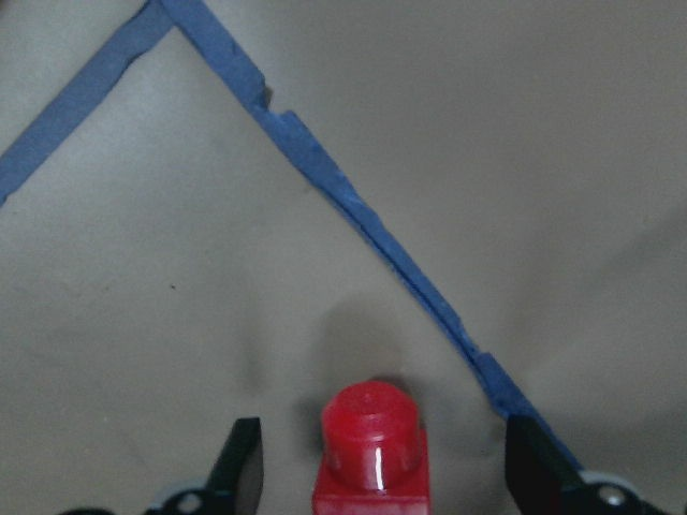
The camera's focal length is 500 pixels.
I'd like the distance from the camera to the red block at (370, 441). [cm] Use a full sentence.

The red block at (370, 441) appears at a camera distance of 12.9 centimetres.

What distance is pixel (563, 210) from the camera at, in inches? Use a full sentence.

The distance from the camera to pixel (563, 210) is 5.3 inches.

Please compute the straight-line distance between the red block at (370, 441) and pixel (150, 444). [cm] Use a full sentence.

Going straight from the red block at (370, 441) to pixel (150, 444) covers 8.6 centimetres.

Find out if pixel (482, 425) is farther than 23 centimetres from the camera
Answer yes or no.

No

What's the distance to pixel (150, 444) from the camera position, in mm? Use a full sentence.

Pixel (150, 444) lies at roughly 171 millimetres from the camera.

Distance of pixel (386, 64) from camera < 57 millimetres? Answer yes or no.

No

